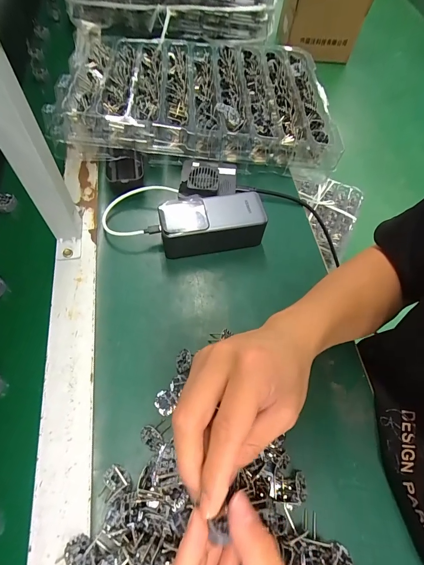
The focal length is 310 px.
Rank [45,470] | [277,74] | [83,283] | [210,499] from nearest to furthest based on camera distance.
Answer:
[210,499] < [45,470] < [83,283] < [277,74]

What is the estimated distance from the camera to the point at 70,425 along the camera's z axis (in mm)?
306

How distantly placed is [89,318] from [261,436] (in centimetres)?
24.2

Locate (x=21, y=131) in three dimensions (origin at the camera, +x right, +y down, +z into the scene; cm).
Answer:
(-16.3, -12.9, 26.6)

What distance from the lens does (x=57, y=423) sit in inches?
12.04

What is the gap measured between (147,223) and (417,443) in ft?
1.316

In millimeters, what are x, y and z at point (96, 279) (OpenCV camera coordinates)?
(-141, -3, 381)

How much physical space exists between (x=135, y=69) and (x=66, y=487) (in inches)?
22.01

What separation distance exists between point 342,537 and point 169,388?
206 millimetres

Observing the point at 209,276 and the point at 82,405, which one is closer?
the point at 82,405

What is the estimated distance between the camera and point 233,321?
14.55 inches

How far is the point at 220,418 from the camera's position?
0.180 m

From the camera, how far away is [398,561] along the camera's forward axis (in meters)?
0.276

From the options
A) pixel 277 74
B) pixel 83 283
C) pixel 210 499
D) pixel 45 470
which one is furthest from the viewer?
pixel 277 74

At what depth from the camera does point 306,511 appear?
0.945 feet

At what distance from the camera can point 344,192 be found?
1067 mm

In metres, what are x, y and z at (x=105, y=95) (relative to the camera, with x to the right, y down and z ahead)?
(-0.147, -0.257, 0.429)

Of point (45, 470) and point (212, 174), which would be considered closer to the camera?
point (45, 470)

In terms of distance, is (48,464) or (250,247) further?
(250,247)

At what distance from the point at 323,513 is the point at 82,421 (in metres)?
0.244

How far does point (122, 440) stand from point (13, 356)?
0.171 metres

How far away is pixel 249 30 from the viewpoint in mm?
609

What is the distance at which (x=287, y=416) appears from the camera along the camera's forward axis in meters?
0.201
